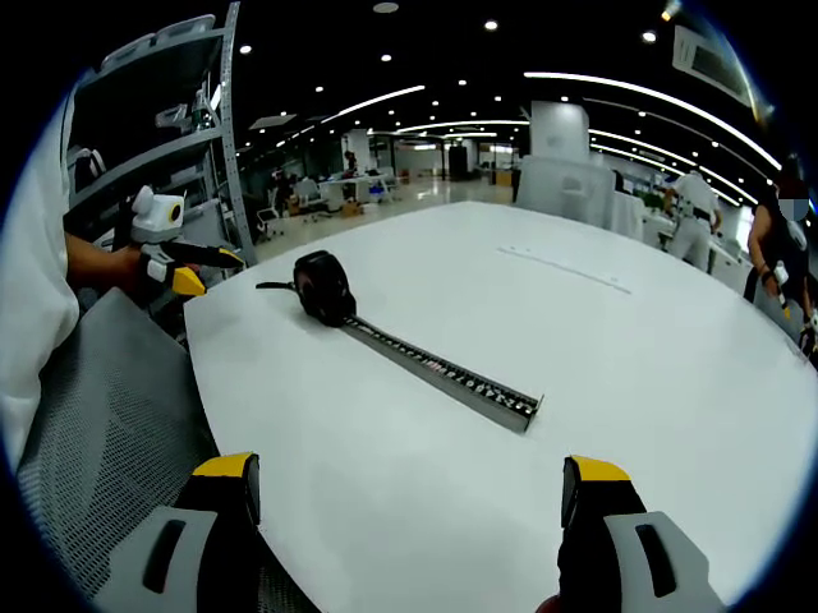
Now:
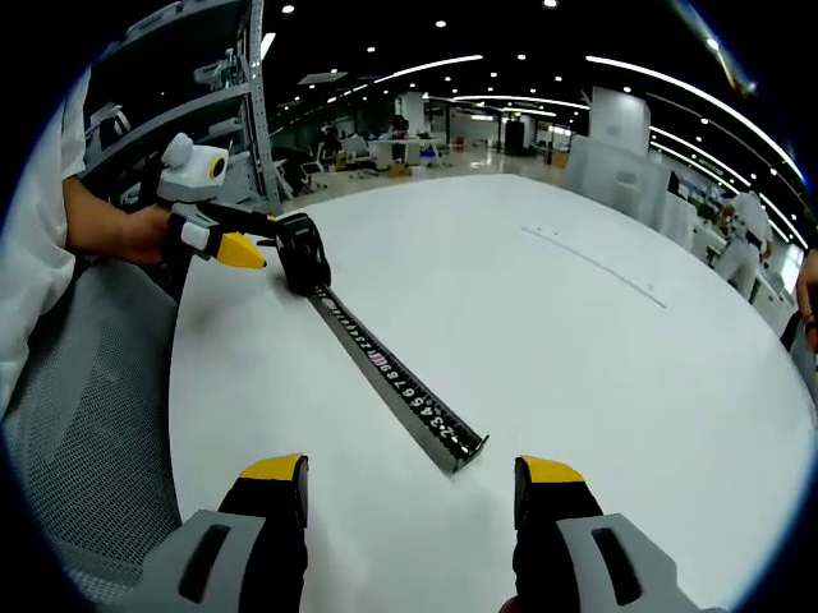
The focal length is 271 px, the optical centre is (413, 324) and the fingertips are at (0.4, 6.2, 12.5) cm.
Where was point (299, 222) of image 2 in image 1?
[323, 258]
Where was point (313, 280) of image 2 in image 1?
[341, 312]
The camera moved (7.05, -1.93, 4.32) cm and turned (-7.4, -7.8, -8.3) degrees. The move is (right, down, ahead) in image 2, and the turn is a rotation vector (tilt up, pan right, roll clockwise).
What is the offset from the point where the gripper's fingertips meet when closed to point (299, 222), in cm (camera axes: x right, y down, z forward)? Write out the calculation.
Match in image 1: (323, 258)
Lens distortion: too large to triangulate
Depth by eye ≈ 27.4 cm
Right of the camera ≈ -12.9 cm
Down from the camera ≈ -11.6 cm
From the fingertips = (right, down, depth) - fingertips = (-12.9, -11.6, 27.4) - (0.4, 6.2, 12.5) = (-13.3, -17.8, 14.9) cm
If I closed now, would that point be between the fingertips? no
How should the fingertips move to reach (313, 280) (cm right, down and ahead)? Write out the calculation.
Match in image 1: (341, 312)
Lens distortion: small
Corrected for the turn = (341, 312) rotated by (7.4, 7.8, 8.3) degrees = (383, 270)
Shift in x = 383 - 313 = 70 px
Pixels from centre = 383 - 413 = -30 px
Depth = (focal length * move right - pixels from centre * move ahead) / shift = (271 * 7.05 - (-30) * 4.32) / 70 = (1910.55 - (-129.6)) / 70 = 2040.15 / 70 = 29.1 cm
Right of the camera ≈ -11.3 cm
Down from the camera ≈ -5.0 cm
From the fingertips = (right, down, depth) - fingertips = (-11.3, -5.0, 29.1) - (0.4, 6.2, 12.5) = (-11.7, -11.2, 16.6) cm
If I closed now, would that point be between the fingertips? no
